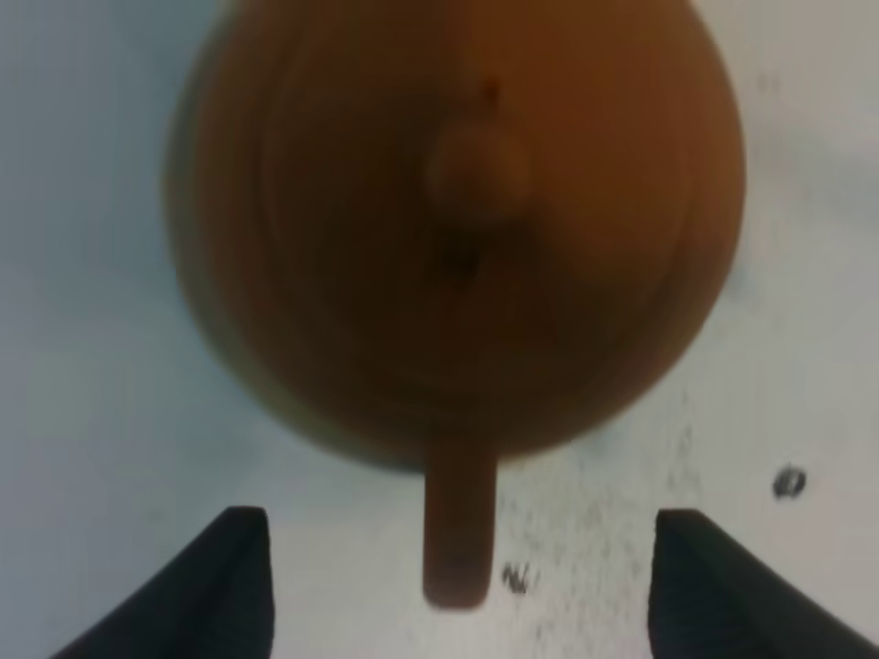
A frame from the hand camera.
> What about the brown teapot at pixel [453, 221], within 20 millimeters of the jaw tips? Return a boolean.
false
